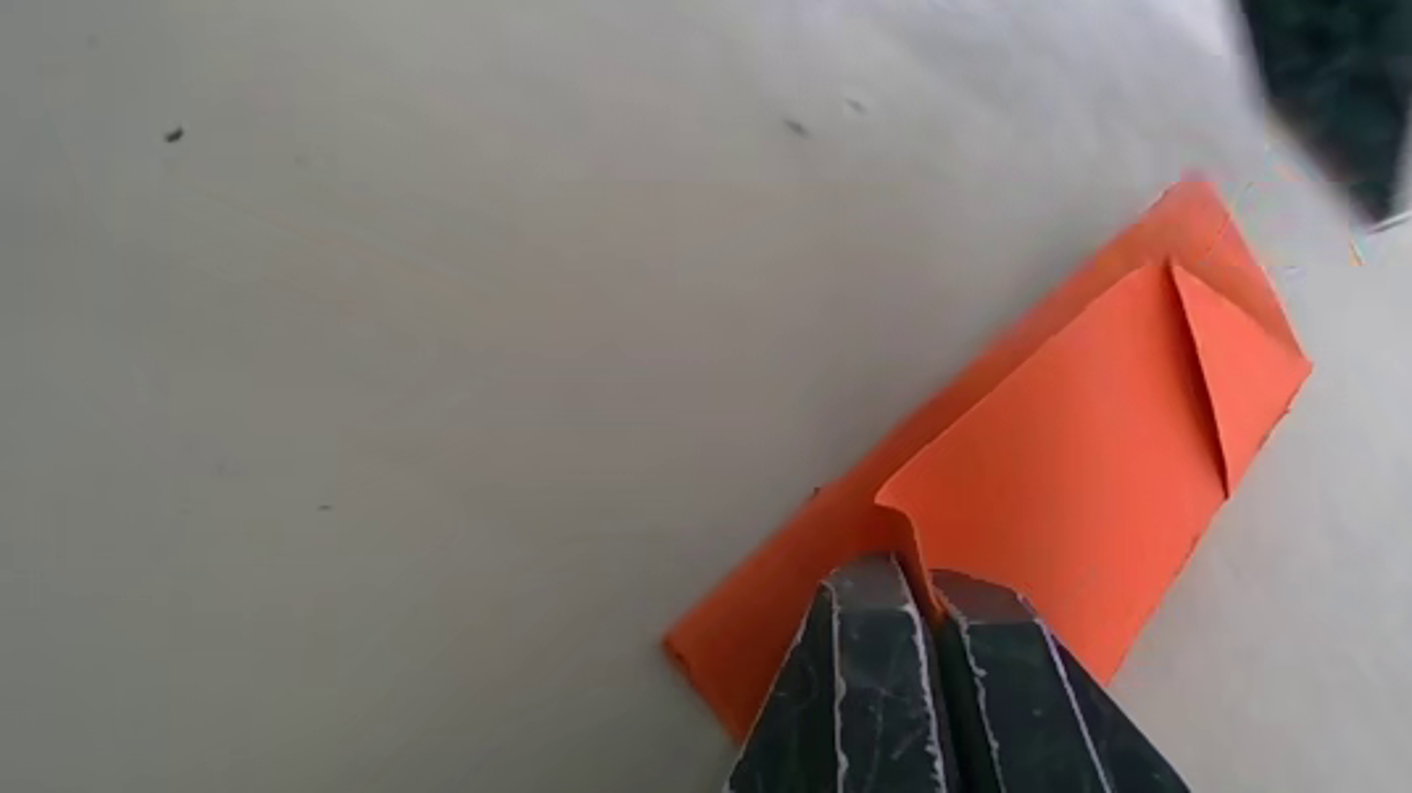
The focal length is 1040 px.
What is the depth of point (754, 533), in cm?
10.8
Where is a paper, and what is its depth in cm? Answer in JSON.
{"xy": [1081, 438], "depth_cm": 13.0}
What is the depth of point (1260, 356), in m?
0.167
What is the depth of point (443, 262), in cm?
10.0
